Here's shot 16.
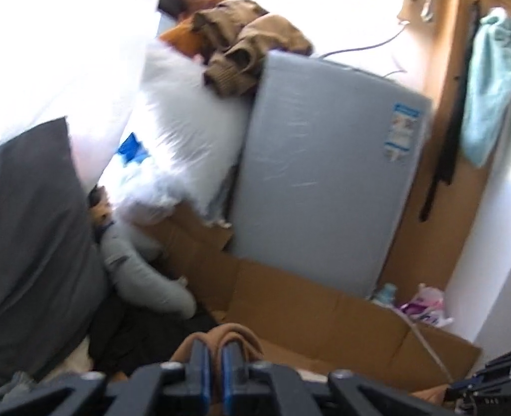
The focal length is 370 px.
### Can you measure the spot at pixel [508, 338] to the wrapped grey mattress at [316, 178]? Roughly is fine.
roughly 726 mm

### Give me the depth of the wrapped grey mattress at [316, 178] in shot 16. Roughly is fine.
958 mm from the camera.

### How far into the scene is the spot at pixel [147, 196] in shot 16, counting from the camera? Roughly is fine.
I'd estimate 909 mm.

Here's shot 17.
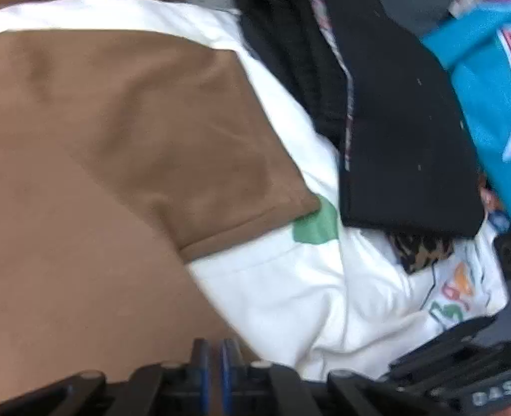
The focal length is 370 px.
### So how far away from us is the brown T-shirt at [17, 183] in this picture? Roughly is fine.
About 159 mm from the camera.

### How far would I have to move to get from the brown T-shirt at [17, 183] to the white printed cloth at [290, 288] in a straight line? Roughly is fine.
It's about 158 mm.

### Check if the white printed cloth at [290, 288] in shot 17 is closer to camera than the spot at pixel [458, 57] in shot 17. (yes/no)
yes

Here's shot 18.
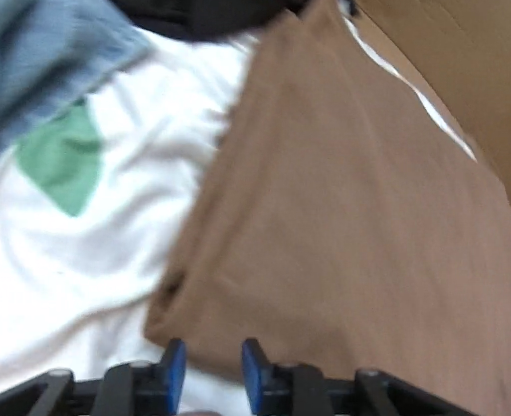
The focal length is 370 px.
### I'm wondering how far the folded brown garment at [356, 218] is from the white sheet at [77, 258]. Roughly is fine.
About 189 mm apart.

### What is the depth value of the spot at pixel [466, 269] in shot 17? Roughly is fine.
The spot at pixel [466, 269] in shot 17 sits about 307 mm away.

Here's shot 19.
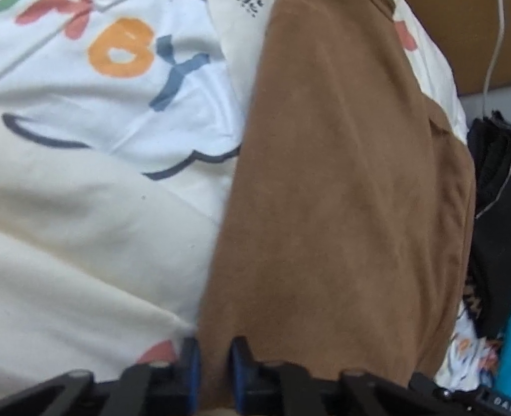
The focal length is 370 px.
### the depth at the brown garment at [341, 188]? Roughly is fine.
I'd say 243 mm.

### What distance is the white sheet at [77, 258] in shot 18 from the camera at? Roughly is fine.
Somewhere near 149 mm.

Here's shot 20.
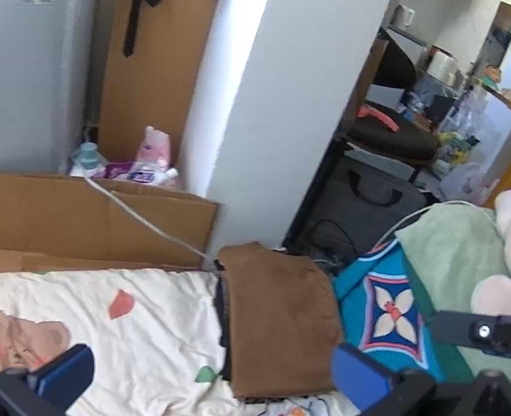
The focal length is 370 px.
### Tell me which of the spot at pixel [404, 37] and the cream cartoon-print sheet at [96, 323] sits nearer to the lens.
It looks like the cream cartoon-print sheet at [96, 323] is nearer.

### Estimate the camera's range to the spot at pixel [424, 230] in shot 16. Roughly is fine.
About 1158 mm.

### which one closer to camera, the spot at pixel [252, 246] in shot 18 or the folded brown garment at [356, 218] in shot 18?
The spot at pixel [252, 246] in shot 18, by the look of it.

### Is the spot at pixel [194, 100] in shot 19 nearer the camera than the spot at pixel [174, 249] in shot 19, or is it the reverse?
The spot at pixel [174, 249] in shot 19 is the nearer one.

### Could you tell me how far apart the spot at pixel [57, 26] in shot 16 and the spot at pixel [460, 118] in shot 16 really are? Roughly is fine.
Looks like 1068 mm.

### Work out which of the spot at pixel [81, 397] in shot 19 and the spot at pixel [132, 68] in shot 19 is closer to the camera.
The spot at pixel [81, 397] in shot 19 is closest.

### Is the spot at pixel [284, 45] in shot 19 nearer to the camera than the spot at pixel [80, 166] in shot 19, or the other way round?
The spot at pixel [80, 166] in shot 19 sits closer.

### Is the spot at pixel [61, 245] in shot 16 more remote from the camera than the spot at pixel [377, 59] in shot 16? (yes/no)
no

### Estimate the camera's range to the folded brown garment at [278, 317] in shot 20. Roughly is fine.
I'd estimate 719 mm.

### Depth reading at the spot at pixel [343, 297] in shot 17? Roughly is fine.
Around 211 mm.

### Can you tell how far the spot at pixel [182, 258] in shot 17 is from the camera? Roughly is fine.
Roughly 178 mm.

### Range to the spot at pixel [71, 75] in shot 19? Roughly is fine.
It's about 148 mm away.

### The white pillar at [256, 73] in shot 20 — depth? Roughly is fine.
The depth is 628 mm.

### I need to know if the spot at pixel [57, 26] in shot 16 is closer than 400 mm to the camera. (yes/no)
no

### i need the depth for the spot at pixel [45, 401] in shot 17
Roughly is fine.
Estimated at 67 mm.

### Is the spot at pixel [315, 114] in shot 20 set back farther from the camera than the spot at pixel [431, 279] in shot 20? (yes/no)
yes

